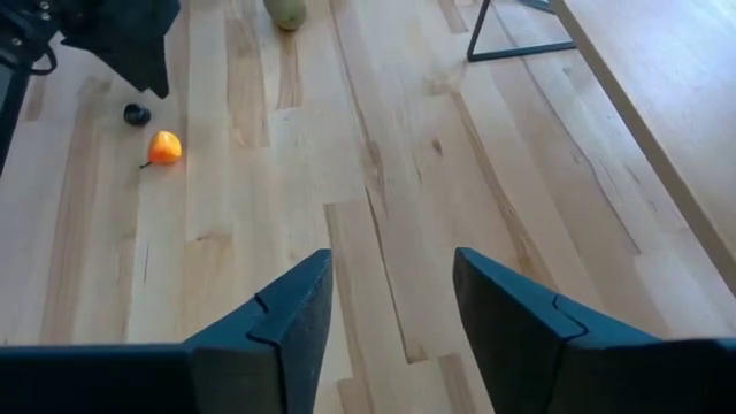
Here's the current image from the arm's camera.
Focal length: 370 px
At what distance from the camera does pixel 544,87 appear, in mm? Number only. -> 430
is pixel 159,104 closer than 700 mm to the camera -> yes
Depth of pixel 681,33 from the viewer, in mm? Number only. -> 258
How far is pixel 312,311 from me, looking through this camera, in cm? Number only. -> 7.7
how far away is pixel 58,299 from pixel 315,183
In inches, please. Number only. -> 9.7
